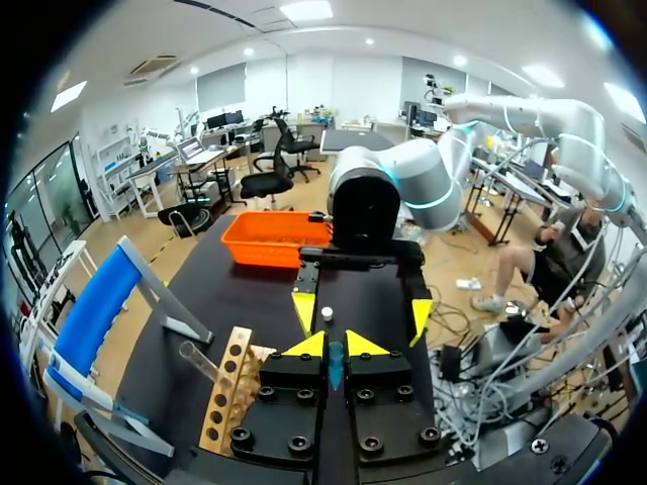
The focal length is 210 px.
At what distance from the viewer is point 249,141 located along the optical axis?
2.093 m

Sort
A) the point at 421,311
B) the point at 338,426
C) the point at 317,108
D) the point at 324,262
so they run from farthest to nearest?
the point at 317,108 > the point at 338,426 > the point at 324,262 > the point at 421,311

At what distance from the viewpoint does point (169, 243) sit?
73.69 inches

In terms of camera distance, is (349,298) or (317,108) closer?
(349,298)

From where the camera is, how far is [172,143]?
1.745m

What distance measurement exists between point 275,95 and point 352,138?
3.551m

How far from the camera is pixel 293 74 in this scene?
3.520 m

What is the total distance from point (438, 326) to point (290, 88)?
5221mm

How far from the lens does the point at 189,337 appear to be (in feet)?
1.253

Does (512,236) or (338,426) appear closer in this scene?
(338,426)

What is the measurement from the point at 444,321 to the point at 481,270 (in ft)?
2.523

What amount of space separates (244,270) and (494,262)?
2183 mm

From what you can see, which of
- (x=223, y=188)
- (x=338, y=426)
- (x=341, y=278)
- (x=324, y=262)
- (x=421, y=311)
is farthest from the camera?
(x=223, y=188)

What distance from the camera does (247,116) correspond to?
4.252 metres

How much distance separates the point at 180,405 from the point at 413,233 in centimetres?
201.3

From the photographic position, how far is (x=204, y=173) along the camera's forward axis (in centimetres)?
248.3

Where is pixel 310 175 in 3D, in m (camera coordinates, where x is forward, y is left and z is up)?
(3.153, 0.364, 1.203)

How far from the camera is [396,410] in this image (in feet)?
0.190

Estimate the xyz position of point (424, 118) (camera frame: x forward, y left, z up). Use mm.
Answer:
(3840, -2013, 3030)

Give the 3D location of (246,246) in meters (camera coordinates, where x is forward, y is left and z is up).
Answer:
(0.509, 0.222, 0.018)

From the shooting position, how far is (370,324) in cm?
44.0

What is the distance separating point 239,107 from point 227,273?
18.270 feet

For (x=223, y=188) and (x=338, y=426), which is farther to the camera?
(x=223, y=188)
